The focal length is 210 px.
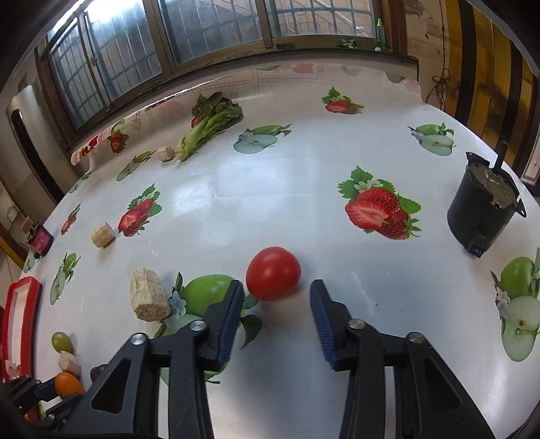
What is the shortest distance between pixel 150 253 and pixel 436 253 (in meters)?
0.25

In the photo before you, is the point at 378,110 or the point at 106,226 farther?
the point at 378,110

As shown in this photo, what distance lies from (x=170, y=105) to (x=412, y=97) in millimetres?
521

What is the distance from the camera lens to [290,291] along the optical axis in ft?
0.40

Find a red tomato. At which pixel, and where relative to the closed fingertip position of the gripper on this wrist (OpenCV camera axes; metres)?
(273, 273), offset (-0.002, -0.014, -0.015)

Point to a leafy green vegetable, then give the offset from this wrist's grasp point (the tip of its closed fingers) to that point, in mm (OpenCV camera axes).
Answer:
(209, 127), offset (-109, -210, 170)

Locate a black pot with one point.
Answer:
[484,213]

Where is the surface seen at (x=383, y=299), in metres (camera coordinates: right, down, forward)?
(0.070, 0.043, 0.116)

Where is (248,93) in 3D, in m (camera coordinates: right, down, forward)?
(-0.052, -0.268, 0.334)

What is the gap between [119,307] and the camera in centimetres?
13.9

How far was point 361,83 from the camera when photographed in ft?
1.01

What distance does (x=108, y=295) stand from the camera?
0.15m

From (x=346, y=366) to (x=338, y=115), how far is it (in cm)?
34.5

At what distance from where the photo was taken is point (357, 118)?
282mm

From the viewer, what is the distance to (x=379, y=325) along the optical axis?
0.349 feet

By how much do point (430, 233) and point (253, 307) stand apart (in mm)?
151

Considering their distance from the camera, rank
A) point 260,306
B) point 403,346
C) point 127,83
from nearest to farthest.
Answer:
point 403,346
point 260,306
point 127,83

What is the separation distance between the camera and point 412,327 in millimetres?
100

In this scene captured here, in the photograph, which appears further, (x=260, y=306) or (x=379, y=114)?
(x=379, y=114)

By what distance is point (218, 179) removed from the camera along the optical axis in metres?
0.22
